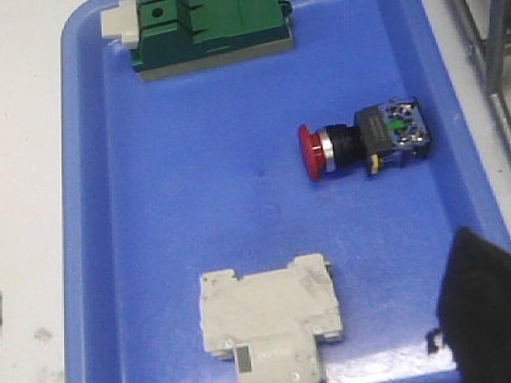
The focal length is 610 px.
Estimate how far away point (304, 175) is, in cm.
40.5
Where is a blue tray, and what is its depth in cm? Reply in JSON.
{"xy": [187, 182], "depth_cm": 42.0}
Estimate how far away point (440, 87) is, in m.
0.384
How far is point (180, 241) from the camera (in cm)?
40.3
